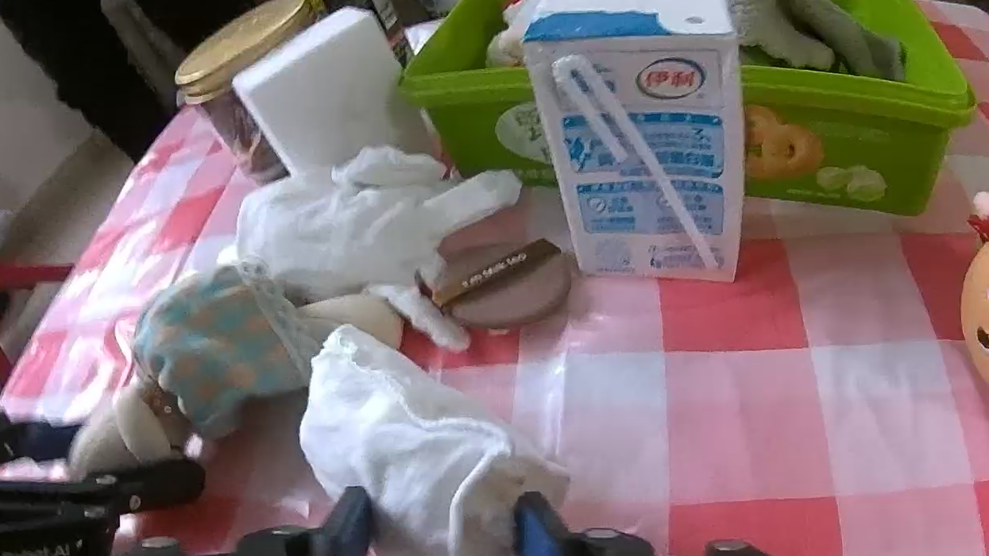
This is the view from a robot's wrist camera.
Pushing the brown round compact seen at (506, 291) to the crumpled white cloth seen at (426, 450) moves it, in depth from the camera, closer
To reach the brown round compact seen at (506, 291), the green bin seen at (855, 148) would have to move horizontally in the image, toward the left.
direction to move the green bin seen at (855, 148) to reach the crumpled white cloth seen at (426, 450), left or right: left
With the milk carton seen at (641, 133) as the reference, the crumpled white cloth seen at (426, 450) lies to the left in the picture.
